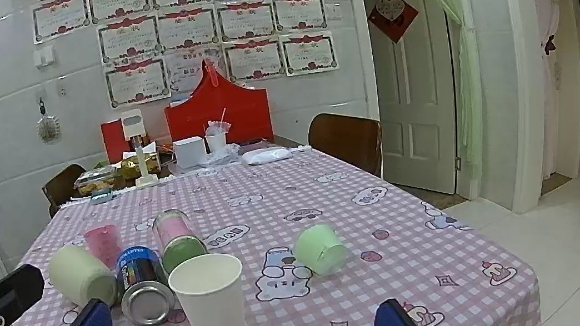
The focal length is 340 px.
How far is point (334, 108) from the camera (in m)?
1.65
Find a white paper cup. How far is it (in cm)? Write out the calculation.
Position in the image: (208, 286)
Endpoints: (181, 305), (244, 300)
Span in pixels = √((244 − 181)² + (305 − 300)²) = 63 px
Real span ≈ 6.1 cm
Depth = focal length × real span / span in pixels = 340 × 6.1 / 63 = 32.9 cm
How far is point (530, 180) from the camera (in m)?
1.69
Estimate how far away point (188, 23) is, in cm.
137.2
